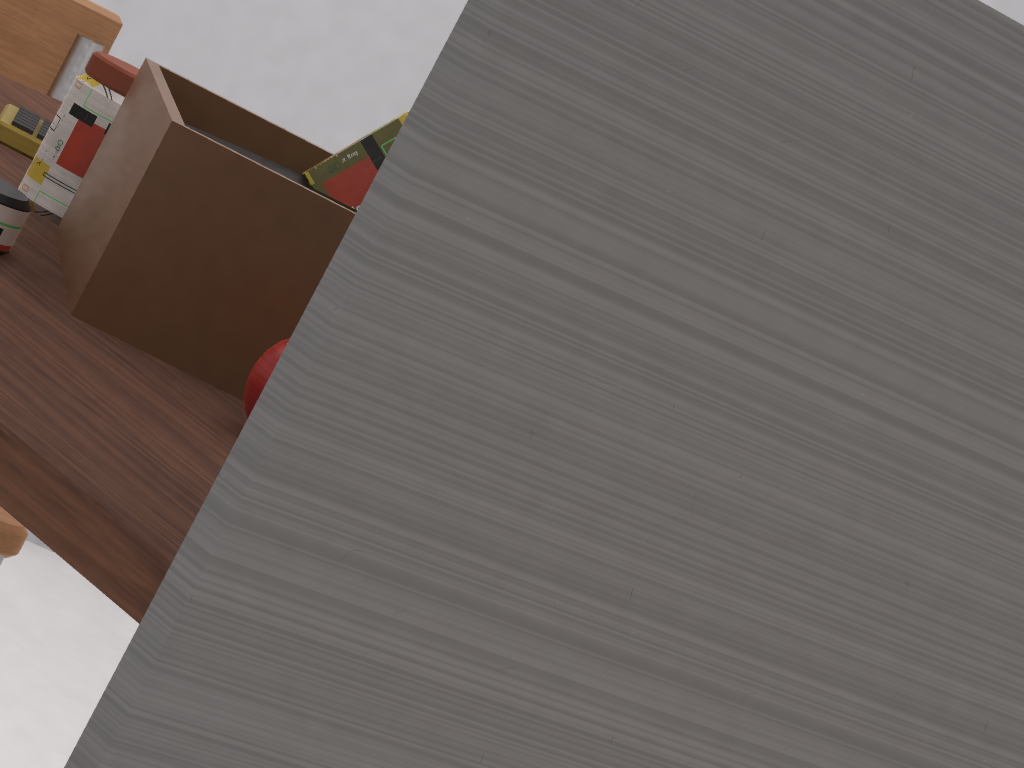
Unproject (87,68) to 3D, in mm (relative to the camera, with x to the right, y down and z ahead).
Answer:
(-263, -195, 2708)

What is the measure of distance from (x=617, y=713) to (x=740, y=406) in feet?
0.509

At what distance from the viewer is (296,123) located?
5998 mm

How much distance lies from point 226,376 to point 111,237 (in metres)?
0.100

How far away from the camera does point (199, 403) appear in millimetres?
2316

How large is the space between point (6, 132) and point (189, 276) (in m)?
0.596

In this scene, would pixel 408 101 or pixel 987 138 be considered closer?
pixel 987 138

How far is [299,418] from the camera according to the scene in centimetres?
182.6

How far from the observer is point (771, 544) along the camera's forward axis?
2023 mm

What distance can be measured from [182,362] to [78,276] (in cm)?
8.9

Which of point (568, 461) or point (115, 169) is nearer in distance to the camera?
point (568, 461)

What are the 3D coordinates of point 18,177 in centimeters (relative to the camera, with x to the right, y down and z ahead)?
(-31.9, -13.4, 282.8)

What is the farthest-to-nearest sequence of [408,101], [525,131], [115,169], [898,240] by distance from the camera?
[408,101] > [115,169] > [898,240] > [525,131]

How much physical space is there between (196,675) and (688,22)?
0.347m

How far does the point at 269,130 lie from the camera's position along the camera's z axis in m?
2.670

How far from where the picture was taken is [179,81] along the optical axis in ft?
8.717

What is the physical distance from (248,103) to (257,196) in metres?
3.602

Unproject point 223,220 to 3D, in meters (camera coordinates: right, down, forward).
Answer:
(-0.157, -0.089, 2.382)

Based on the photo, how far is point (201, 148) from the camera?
237.3 cm

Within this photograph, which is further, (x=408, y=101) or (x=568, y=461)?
(x=408, y=101)

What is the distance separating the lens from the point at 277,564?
185.2cm

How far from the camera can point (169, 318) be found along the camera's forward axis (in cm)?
238.8

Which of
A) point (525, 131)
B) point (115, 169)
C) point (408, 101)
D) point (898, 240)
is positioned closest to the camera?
point (525, 131)
